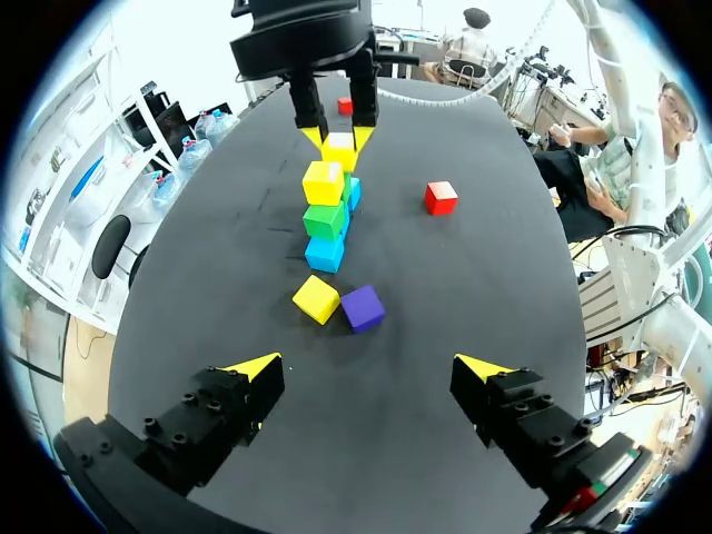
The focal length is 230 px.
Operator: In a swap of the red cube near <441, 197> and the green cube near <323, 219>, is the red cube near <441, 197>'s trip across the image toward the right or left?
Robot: left
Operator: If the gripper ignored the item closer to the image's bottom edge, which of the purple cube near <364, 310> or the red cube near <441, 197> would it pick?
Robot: the red cube
